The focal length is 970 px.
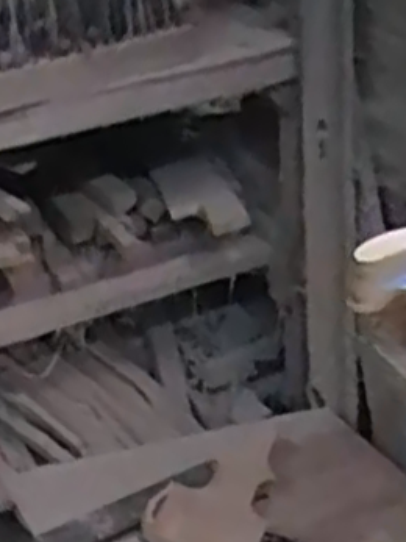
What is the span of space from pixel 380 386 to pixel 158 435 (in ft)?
1.311

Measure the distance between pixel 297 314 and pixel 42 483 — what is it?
1.837 ft

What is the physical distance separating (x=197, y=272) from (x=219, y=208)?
12.2 centimetres

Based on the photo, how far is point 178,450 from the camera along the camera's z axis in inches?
65.59

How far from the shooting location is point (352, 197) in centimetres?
160.3

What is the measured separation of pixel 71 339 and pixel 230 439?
32.7 cm

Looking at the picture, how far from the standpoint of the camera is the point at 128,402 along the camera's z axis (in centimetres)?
180.8

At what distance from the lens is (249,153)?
1.698 m

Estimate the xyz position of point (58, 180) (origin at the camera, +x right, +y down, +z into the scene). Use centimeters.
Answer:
(-25.9, -16.0, 175.7)

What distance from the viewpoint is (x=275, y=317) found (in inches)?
77.33

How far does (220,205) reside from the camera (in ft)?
5.482

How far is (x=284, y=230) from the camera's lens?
1732 millimetres

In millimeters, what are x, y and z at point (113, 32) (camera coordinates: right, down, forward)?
(-133, -346, 1463)

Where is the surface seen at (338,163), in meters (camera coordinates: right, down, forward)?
(0.215, -0.170, 1.605)

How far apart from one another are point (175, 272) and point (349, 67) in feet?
1.468

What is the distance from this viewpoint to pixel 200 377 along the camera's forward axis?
1.998 meters

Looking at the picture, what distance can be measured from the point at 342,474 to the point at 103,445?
0.406 metres

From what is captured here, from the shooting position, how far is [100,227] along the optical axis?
1.700m
